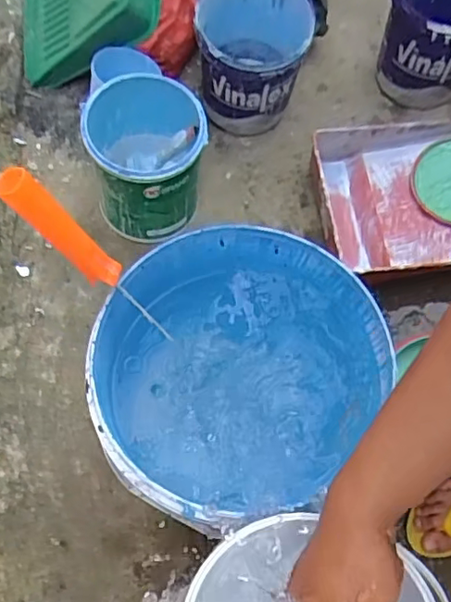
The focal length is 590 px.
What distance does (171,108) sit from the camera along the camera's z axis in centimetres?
103.4

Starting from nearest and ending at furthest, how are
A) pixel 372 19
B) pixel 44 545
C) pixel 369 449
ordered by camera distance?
pixel 369 449 → pixel 44 545 → pixel 372 19

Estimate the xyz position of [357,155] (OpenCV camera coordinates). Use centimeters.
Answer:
(23.9, -25.0, 113.5)

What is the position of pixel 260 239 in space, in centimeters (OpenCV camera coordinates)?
(3.7, -6.0, 66.1)

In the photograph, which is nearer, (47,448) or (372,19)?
(47,448)

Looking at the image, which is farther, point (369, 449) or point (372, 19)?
point (372, 19)

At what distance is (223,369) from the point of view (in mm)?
664

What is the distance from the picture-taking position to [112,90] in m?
0.967

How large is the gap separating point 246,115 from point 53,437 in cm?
66.3

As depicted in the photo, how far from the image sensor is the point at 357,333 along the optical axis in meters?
0.655

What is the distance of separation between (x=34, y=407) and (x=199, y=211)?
1.444 ft

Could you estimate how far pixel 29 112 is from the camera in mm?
1180

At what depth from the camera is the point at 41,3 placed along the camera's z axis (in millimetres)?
1256

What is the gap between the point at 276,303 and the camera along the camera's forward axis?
69.6 cm

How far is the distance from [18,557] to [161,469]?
1.190 ft

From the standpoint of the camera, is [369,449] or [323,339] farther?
[323,339]

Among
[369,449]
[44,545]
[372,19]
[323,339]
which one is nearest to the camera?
[369,449]

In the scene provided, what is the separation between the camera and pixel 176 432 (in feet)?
2.035

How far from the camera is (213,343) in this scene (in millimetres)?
679

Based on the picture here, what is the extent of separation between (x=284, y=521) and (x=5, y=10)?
4.019 ft

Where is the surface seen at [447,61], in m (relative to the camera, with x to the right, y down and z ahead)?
(0.373, -0.387, 1.082)

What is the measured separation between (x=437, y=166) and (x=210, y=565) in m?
0.894

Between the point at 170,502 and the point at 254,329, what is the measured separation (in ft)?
0.782
